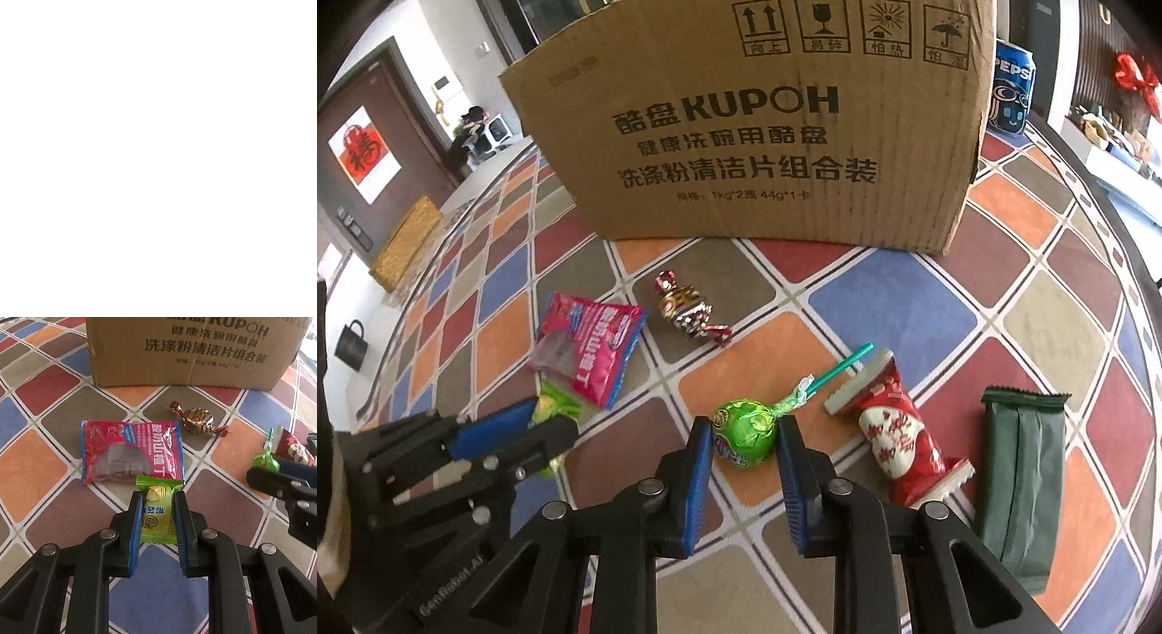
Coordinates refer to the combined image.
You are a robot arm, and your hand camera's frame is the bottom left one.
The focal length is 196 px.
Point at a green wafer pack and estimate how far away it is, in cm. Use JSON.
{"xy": [159, 511], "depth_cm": 11.0}
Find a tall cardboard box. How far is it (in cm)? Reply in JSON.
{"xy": [186, 326], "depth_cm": 14.3}
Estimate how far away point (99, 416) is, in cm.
17.9
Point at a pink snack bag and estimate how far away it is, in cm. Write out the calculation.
Location: (128, 450)
Edges: (82, 452), (182, 451)
Span in pixels = √((182 - 82)² + (452 - 451)²) = 100 px
Actual span ≈ 7.9 cm
Distance = focal length · actual span / span in pixels = 196 · 7.9 / 100 = 15.5 cm
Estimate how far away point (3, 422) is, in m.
0.164
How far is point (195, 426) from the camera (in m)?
0.167
